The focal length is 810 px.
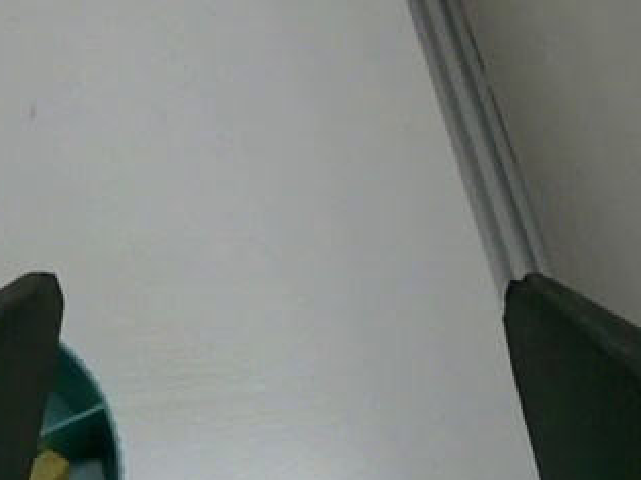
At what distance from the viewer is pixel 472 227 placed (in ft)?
1.712

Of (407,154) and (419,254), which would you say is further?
(407,154)

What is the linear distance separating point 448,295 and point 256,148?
150 millimetres

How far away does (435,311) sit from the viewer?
1.593ft

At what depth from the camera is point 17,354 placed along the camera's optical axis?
127 mm

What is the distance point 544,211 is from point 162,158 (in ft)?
0.884

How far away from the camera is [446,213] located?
1.711 feet

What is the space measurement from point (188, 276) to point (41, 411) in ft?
1.035

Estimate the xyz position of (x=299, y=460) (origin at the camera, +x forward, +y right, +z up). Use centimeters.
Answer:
(42.4, -1.1, -11.3)

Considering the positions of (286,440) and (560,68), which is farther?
(560,68)

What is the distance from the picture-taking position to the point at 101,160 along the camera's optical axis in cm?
47.4

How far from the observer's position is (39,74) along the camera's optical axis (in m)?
0.491

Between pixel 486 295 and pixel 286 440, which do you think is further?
pixel 486 295

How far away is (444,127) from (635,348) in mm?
462

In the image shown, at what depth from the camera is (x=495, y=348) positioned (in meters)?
0.485

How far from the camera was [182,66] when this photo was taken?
52.2 cm

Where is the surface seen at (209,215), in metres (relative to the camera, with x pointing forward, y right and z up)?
(0.476, -0.066, 0.015)
